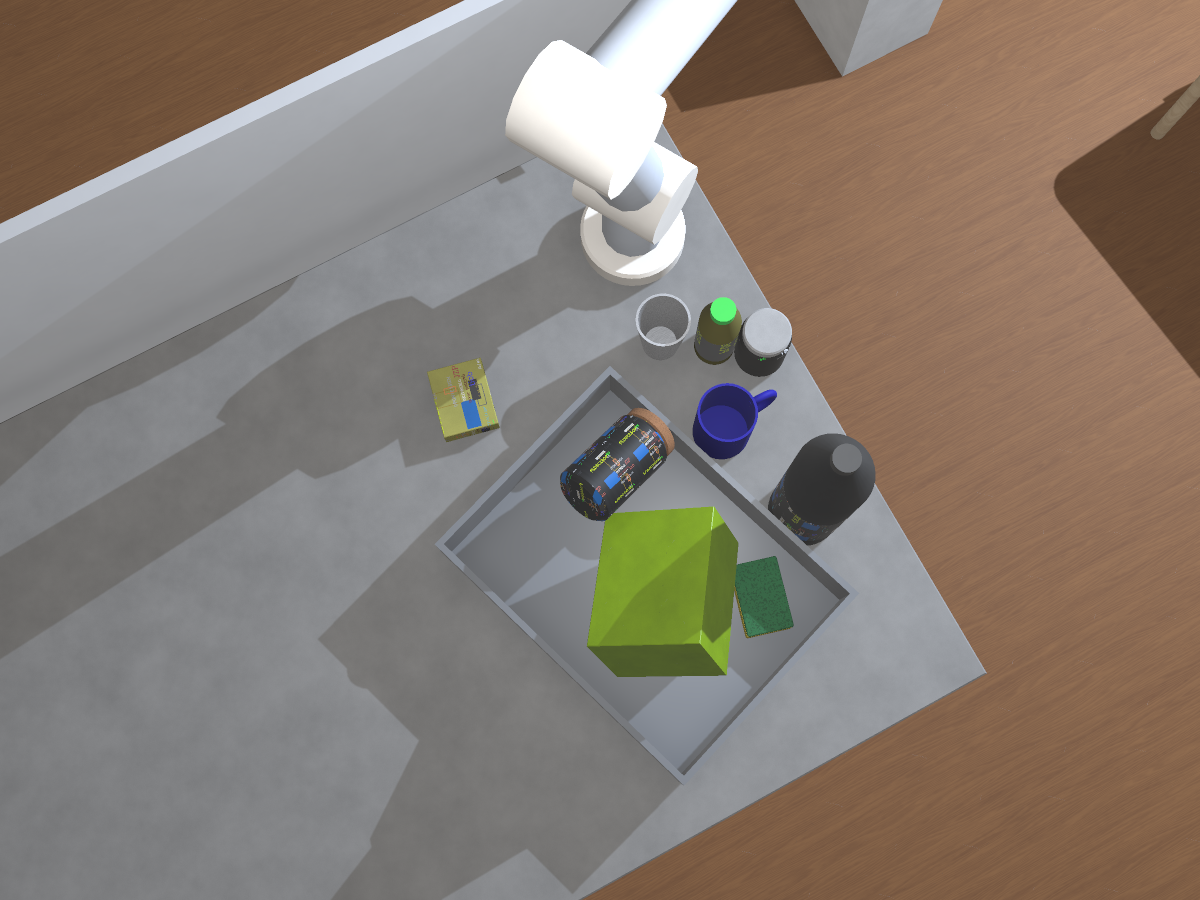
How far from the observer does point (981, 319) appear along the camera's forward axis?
2.687 m

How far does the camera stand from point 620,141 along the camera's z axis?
1167 mm

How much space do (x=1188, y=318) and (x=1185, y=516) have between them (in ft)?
1.333

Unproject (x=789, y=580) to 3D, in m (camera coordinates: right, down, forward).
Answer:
(0.231, 0.159, 1.628)

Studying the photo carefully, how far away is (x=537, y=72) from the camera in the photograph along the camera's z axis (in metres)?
1.177

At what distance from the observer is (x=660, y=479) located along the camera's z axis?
1.656 meters

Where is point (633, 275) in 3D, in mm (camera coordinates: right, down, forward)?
(42, -220, 1681)

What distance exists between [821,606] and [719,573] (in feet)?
0.594

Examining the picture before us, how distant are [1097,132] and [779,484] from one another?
5.354ft

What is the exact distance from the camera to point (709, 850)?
2470 millimetres

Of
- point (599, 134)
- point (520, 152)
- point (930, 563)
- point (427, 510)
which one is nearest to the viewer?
point (599, 134)

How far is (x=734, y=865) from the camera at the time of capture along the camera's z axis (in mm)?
2464

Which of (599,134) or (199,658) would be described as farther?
(199,658)

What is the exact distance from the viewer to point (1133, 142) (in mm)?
2767

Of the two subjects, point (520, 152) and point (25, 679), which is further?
point (520, 152)

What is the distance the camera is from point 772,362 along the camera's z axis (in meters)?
1.621

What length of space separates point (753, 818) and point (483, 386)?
1.204 m
